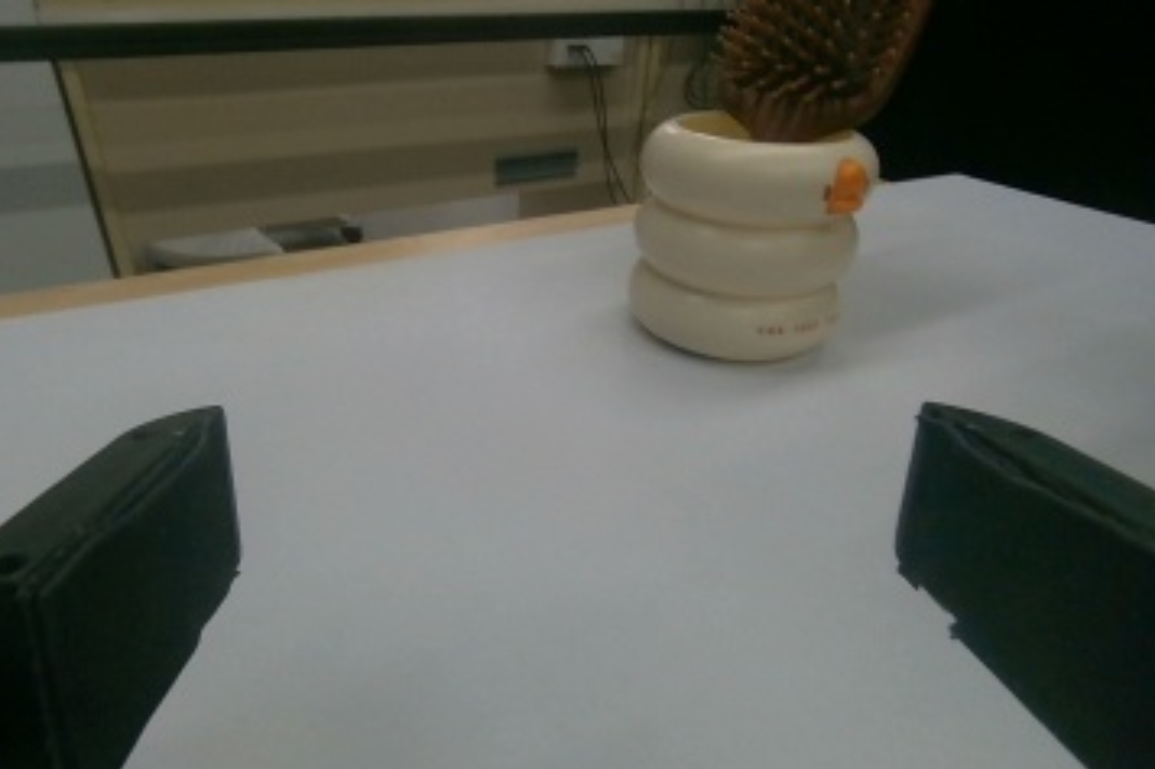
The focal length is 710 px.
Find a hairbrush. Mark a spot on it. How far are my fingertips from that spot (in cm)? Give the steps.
Where the fingertips would meet: at (551, 435), depth ≈ 11.4 cm
Hairbrush: at (815, 53), depth ≈ 30.6 cm
Forward = object depth - fingertip depth = 30.6 - 11.4 = 19.2 cm
Right of the fingertips ≈ 13.2 cm
Down from the fingertips ≈ -15.5 cm
Distance = sqrt(forward^2 + right^2 + down^2) = sqrt(19.2^2 + 13.2^2 + (-15.5)^2) = 28.0 cm
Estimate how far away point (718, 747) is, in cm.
16.9
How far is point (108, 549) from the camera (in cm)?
6.4
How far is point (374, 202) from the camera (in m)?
1.50
